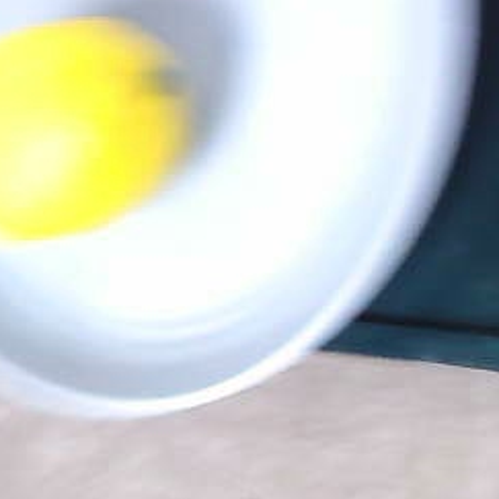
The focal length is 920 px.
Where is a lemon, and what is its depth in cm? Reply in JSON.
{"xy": [48, 126], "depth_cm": 22.0}
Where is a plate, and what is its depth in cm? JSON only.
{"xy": [352, 126], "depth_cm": 23.3}
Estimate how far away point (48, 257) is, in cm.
28.4
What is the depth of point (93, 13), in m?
0.266
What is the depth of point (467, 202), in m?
0.232
